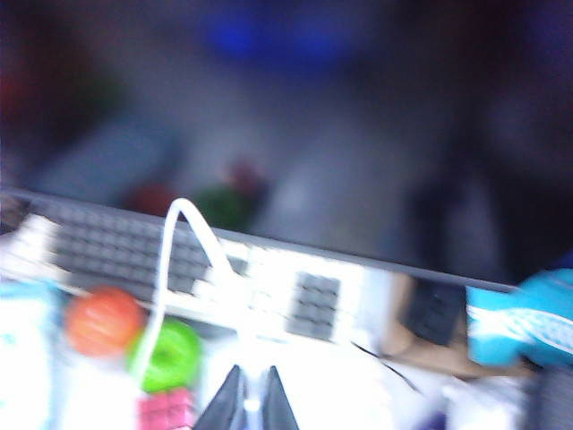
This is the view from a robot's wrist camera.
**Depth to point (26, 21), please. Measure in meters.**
0.220 m

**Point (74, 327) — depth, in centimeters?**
42.7 cm

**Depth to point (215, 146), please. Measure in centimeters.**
28.4 cm

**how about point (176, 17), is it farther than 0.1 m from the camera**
yes

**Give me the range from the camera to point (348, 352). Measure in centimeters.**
50.8 cm

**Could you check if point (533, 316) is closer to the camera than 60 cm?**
yes

